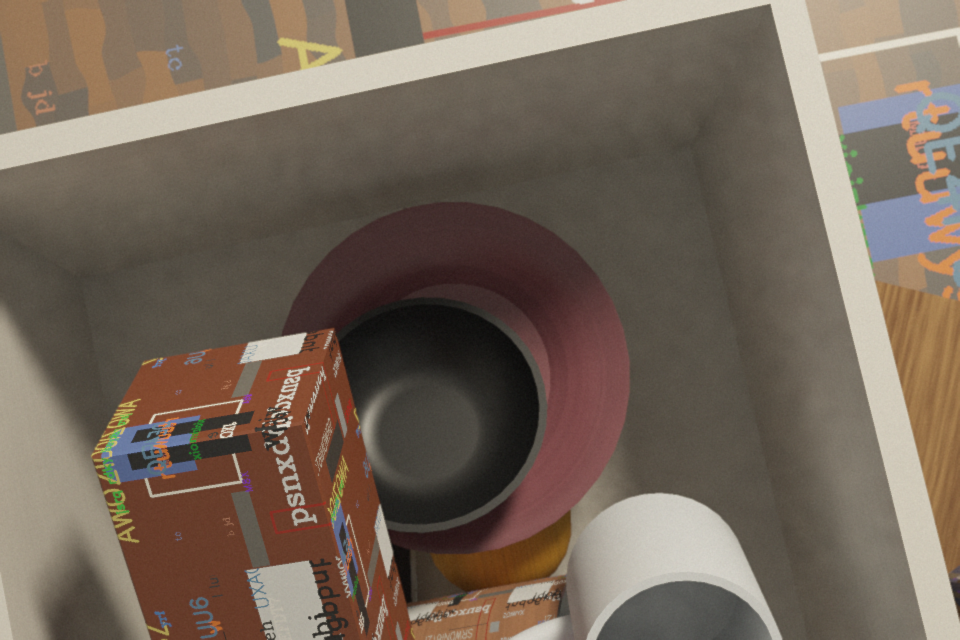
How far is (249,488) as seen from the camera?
0.528 metres

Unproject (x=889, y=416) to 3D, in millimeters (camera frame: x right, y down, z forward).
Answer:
(129, 30, 552)

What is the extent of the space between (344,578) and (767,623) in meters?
0.140

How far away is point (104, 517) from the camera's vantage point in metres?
0.717

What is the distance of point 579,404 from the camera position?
0.696m

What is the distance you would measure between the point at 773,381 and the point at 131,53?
324 mm

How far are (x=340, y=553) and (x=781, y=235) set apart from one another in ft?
0.672

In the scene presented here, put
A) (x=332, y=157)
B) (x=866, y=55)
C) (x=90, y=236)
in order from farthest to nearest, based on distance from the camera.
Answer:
(x=866, y=55) → (x=90, y=236) → (x=332, y=157)

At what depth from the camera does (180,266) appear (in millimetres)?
777

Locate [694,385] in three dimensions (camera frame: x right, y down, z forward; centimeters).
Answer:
(9.5, 2.9, 77.1)

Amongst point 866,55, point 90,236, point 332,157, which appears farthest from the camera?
point 866,55

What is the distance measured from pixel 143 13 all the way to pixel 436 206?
190mm

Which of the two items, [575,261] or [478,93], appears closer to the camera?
[478,93]

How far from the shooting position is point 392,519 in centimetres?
65.9

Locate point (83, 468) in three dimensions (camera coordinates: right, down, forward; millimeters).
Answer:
(-158, 59, 698)

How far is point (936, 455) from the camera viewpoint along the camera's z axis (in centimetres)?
77.1

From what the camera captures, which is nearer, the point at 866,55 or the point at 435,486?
the point at 435,486

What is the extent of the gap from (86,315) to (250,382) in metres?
0.240

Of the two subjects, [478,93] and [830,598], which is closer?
[478,93]

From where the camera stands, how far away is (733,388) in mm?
771

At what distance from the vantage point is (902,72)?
0.792 m

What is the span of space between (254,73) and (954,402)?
346 mm

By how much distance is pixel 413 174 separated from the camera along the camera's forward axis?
0.712 m
